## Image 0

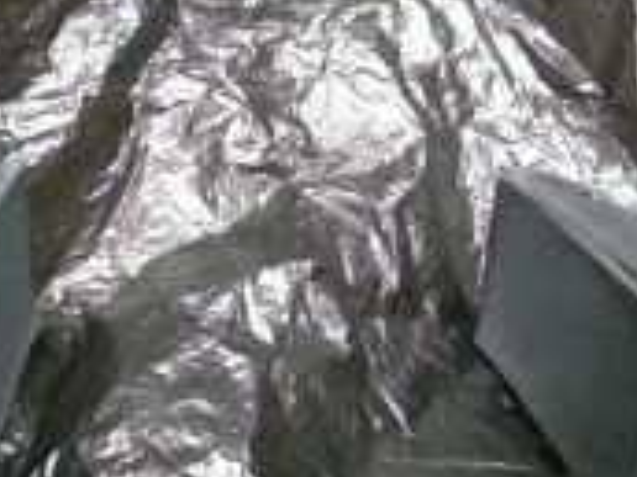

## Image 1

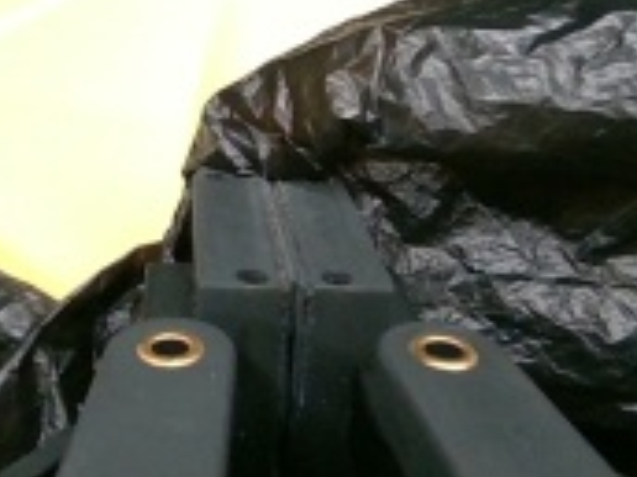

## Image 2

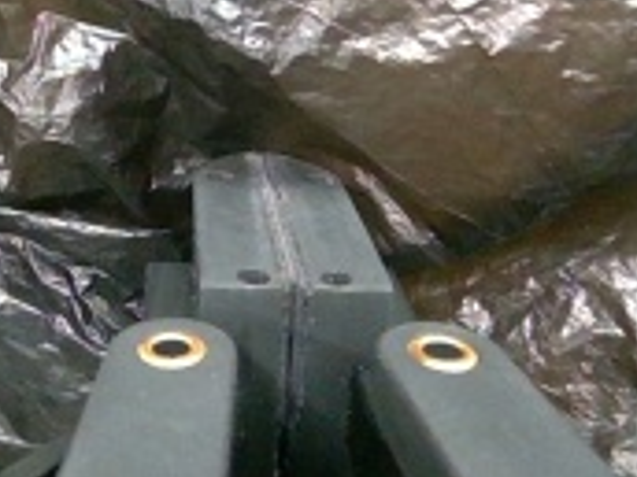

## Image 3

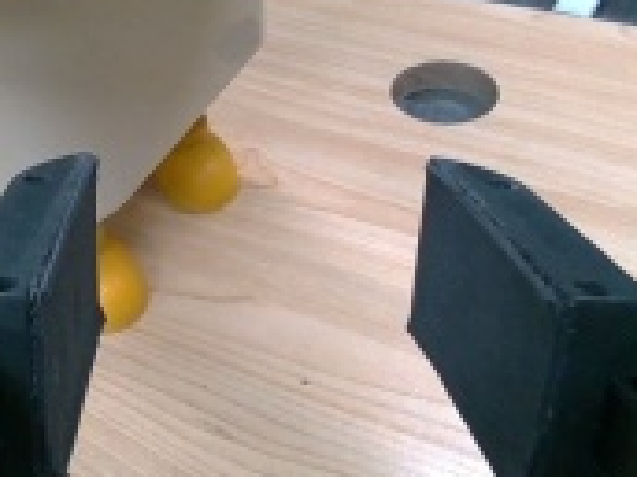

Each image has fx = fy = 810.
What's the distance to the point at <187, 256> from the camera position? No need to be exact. 33 centimetres.
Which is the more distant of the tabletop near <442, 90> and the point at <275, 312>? The tabletop near <442, 90>.
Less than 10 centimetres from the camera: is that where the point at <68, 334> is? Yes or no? Yes.
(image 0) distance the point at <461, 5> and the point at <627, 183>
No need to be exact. 4 centimetres.
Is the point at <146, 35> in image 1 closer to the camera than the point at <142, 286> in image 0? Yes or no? No.
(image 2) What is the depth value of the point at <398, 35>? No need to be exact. 9 centimetres.
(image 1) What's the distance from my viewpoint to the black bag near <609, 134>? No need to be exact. 10 centimetres.
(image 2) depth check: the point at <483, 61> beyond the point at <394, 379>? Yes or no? Yes.
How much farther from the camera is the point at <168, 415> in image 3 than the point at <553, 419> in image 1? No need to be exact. 22 centimetres.
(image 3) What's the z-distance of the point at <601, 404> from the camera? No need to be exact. 8 centimetres.
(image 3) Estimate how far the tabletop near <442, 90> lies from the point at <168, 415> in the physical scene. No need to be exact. 21 centimetres.
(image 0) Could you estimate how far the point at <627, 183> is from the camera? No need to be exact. 14 centimetres.
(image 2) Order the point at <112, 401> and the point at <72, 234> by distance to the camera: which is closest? The point at <112, 401>.
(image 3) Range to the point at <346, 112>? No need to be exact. 39 centimetres.
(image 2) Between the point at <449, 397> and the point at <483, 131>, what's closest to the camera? The point at <449, 397>.
